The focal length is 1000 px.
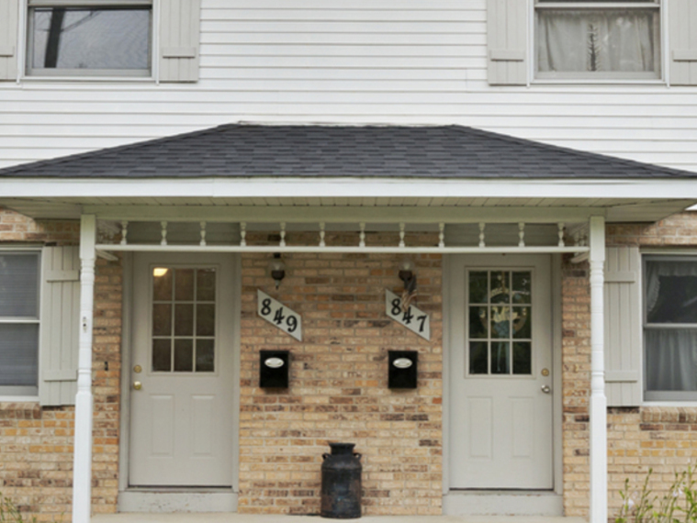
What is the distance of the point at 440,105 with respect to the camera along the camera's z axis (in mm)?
8013

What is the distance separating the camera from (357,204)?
24.1ft

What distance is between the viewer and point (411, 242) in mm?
7948

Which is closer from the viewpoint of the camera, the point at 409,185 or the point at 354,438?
the point at 409,185

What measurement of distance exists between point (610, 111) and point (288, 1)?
273 centimetres

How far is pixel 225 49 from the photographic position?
26.3ft

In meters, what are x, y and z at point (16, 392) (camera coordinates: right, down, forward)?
(-2.60, 1.02, 7.89)

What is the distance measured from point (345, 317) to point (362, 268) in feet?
1.35

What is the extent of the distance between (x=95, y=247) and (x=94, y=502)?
2.03 meters

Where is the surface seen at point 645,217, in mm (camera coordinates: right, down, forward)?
(2251, -333, 7609)

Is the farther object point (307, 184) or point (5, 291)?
point (5, 291)

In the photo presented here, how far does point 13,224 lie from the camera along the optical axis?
7868 millimetres

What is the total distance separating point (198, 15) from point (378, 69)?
1510 millimetres

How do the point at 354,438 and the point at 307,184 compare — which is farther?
the point at 354,438

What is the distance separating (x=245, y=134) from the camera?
25.2ft

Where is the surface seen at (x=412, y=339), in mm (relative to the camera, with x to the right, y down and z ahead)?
(503, 604, 7877)

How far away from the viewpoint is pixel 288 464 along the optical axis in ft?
25.6

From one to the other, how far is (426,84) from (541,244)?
5.15ft

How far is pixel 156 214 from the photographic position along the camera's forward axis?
7136 millimetres

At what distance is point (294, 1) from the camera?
805cm

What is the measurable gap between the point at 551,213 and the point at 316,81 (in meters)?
2.20
